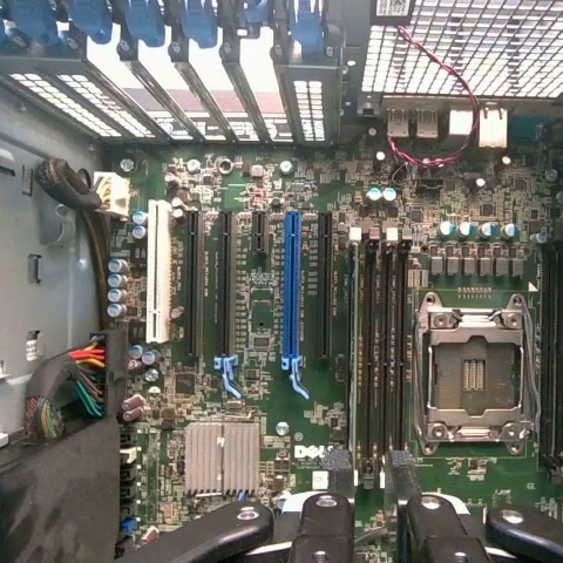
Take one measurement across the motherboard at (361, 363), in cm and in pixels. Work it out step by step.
Actual span ≈ 25.2 cm
Edge pixels: (361, 137), (361, 531)
Span in the image = 531 - 137 = 394 px
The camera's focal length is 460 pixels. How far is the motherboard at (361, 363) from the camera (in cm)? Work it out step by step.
Depth = focal length * actual span / span in the image = 460 * 25.2 / 394 = 29.4 cm
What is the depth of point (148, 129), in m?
0.267
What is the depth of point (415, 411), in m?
0.295
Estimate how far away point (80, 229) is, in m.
0.273
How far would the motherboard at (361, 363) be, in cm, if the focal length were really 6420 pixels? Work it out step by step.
Depth = focal length * actual span / span in the image = 6420 * 25.2 / 394 = 410.6 cm
